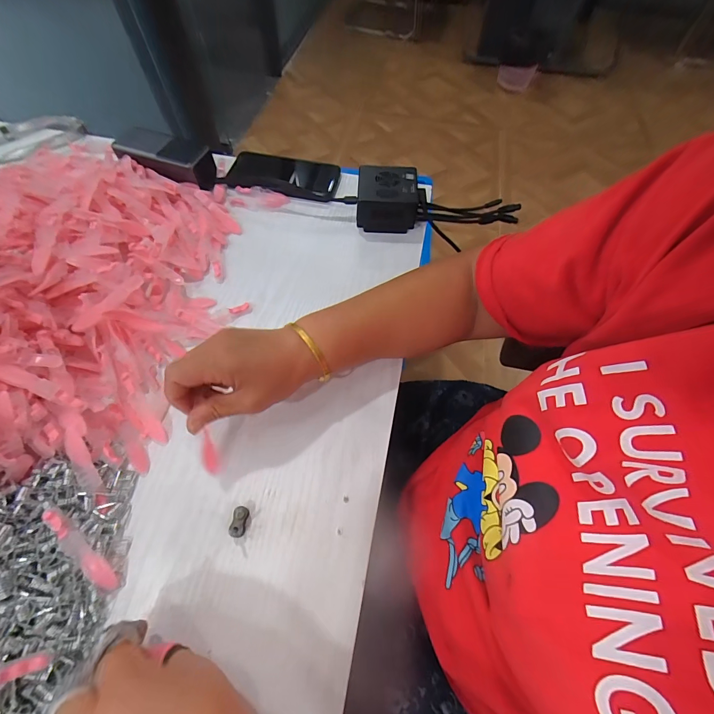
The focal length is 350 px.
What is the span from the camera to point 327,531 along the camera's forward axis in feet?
0.992

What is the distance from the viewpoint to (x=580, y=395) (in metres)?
0.237

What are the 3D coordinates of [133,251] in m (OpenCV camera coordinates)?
(-0.264, -0.125, 0.415)

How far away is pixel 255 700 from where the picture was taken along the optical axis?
25.2cm

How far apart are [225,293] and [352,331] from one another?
0.618ft

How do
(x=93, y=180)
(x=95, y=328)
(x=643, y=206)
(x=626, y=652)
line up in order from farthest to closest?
(x=93, y=180) > (x=95, y=328) > (x=643, y=206) > (x=626, y=652)

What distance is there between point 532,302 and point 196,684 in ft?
1.150

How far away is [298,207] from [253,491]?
382 mm

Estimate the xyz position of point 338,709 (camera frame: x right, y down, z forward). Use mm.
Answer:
(-13, 249, 248)

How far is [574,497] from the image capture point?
0.238 meters

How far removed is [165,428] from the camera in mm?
342

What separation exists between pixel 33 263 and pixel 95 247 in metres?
0.058

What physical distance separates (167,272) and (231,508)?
0.270 meters

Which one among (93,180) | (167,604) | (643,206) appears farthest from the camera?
(93,180)

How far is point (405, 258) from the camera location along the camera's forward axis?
45.6cm

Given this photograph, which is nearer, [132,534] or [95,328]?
[132,534]

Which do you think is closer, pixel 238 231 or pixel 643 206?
pixel 643 206

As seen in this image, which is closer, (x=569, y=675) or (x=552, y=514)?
(x=569, y=675)

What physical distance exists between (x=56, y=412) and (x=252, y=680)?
0.881 feet

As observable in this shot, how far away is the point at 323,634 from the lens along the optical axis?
10.63 inches

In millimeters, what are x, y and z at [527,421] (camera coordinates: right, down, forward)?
(136, 52, 280)

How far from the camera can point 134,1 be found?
116.4 centimetres

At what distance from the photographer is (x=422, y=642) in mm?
377
